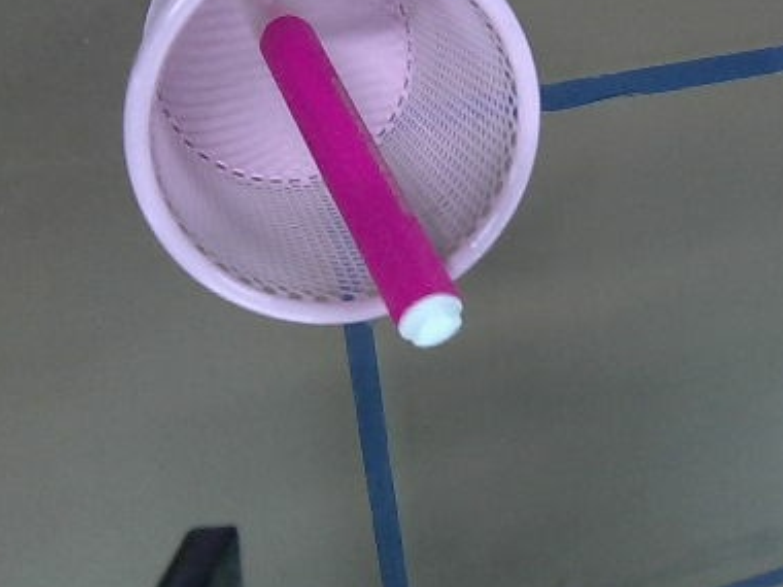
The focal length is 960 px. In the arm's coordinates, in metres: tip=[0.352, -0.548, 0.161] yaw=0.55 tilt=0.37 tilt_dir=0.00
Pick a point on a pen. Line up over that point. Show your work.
Pen: pixel (355, 180)
Going straight down, the gripper lands at: (327, 229)
Gap right in the image ~ -0.008 m, ignoring height (the point only appears right of the landing spot because of the viewpoint)
Gap up in the image ~ 0.041 m
Image right, in the arm's axes = (cos(yaw), sin(yaw)) = (cos(0.55), sin(0.55)) = (0.853, 0.523)
Image up, in the arm's axes = (-sin(yaw), cos(yaw)) = (-0.523, 0.853)
Move = gap right * image right + gap up * image up = -0.008 * (0.853, 0.523) + 0.041 * (-0.523, 0.853) = (-0.028, 0.031) m
New position = tip + move = (0.352, -0.548) + (-0.028, 0.031) = (0.324, -0.517) m
Distance to move = sqrt((-0.028)**2 + 0.031**2) = 0.042 m
Already lined up (within 0.02 m)? 0.042 >= 0.02, so no
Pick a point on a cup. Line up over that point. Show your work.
Cup: pixel (202, 246)
Going straight down, the gripper lands at: (327, 229)
Gap right in the image ~ -0.043 m
Gap up in the image ~ 0.031 m
Image right, in the arm's axes = (cos(yaw), sin(yaw)) = (cos(0.55), sin(0.55)) = (0.853, 0.523)
Image up, in the arm's axes = (-sin(yaw), cos(yaw)) = (-0.523, 0.853)
Move = gap right * image right + gap up * image up = -0.043 * (0.853, 0.523) + 0.031 * (-0.523, 0.853) = (-0.053, 0.004) m
New position = tip + move = (0.352, -0.548) + (-0.053, 0.004) = (0.299, -0.544) m
Distance to move = sqrt((-0.053)**2 + 0.004**2) = 0.053 m
Already lined up (within 0.02 m)? 0.053 >= 0.02, so no
